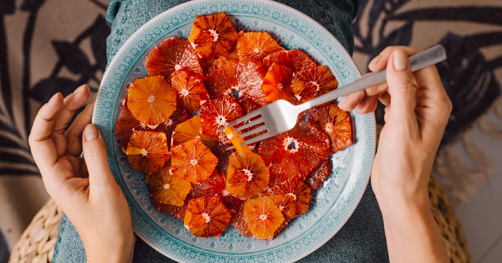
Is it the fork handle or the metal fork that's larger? The metal fork
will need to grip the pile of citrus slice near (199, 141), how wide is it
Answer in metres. About 0.188 m
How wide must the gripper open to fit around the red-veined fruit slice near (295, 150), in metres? About 0.063 m
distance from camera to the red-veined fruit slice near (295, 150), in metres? About 0.380 m
